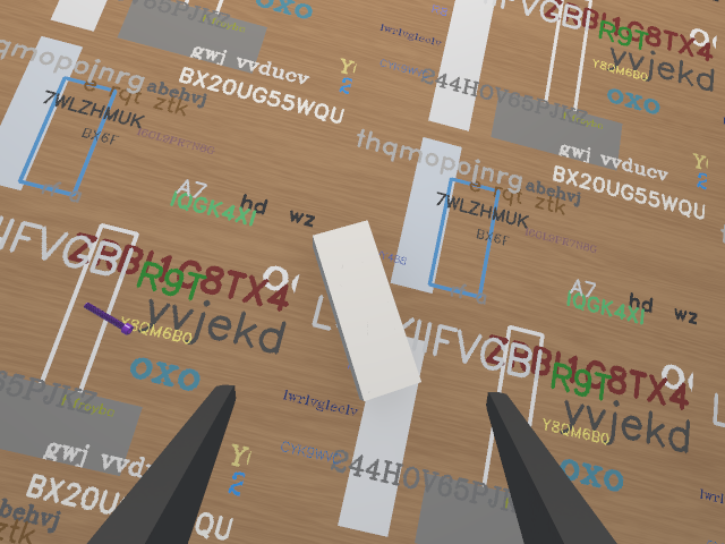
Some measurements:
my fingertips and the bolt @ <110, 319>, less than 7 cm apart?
nope
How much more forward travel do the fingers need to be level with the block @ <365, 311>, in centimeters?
6.2 cm
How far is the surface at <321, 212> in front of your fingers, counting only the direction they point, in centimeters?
10.5 cm
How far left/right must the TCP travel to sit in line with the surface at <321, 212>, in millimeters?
left 21 mm
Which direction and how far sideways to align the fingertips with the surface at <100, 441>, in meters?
left 0.109 m
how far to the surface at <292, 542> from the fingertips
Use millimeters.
97 mm
